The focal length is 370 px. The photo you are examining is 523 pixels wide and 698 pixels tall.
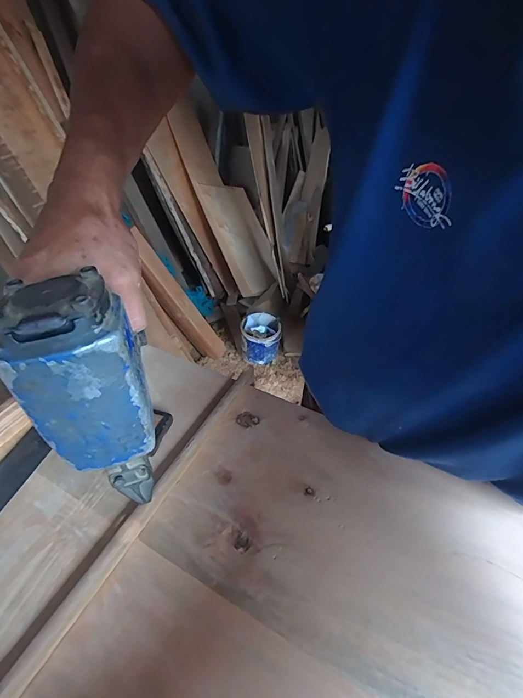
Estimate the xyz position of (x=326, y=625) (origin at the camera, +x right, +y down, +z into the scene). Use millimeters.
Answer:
(40, 172, 228)

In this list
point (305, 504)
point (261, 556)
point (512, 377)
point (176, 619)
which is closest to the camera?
point (512, 377)

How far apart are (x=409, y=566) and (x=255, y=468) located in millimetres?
131

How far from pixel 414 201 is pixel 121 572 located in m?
0.305

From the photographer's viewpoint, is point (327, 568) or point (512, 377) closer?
point (512, 377)

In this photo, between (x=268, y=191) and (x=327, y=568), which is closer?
(x=327, y=568)

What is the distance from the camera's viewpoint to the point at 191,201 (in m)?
2.019

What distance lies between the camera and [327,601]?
0.785 feet

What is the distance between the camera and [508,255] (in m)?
0.166

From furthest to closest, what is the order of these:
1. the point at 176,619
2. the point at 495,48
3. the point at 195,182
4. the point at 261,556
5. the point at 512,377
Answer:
the point at 195,182
the point at 261,556
the point at 176,619
the point at 512,377
the point at 495,48

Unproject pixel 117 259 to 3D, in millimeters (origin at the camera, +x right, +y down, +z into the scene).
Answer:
(-90, -56, 230)

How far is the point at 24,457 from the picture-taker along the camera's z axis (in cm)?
31.8

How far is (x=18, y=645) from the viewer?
0.227 metres

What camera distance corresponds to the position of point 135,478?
0.830 feet

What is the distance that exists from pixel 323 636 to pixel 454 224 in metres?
0.249

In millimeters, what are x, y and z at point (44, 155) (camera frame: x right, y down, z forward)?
(-749, -670, 1272)

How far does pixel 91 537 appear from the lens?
27.3 cm

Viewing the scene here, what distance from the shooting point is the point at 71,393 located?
0.575ft

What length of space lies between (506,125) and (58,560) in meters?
0.362

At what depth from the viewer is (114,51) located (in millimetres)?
267

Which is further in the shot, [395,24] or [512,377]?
[395,24]

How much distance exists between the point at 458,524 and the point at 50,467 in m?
0.331

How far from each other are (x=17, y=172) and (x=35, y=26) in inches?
34.03
